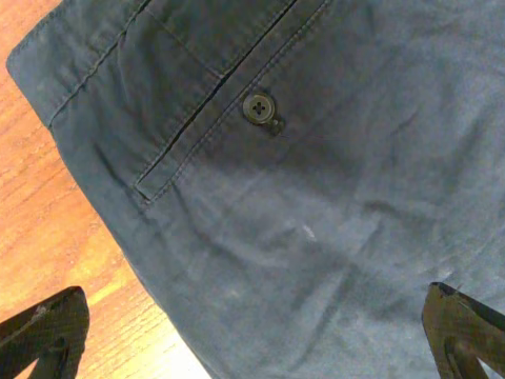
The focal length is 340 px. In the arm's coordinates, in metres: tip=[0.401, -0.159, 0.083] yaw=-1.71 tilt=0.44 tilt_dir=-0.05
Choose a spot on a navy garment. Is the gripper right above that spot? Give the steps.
Navy garment: at (289, 231)
Spot straight below the gripper: (259, 261)
Gap right in the image ≈ 0.014 m
Gap up in the image ≈ 0.015 m
Image right, in the arm's axes = (cos(yaw), sin(yaw)) = (cos(-1.71), sin(-1.71)) = (-0.139, -0.990)
Image up, in the arm's axes = (-sin(yaw), cos(yaw)) = (0.990, -0.139)
Move = gap right × image right + gap up × image up = 0.014 × (-0.139, -0.990) + 0.015 × (0.990, -0.139) = (0.013, -0.016) m
New position = tip + move = (0.401, -0.159) + (0.013, -0.016) = (0.414, -0.175) m
Length of the move = √(0.013² + (-0.016)²) = 0.021 m
Lined up (within 0.02 m)? 0.021 ≥ 0.02, so no
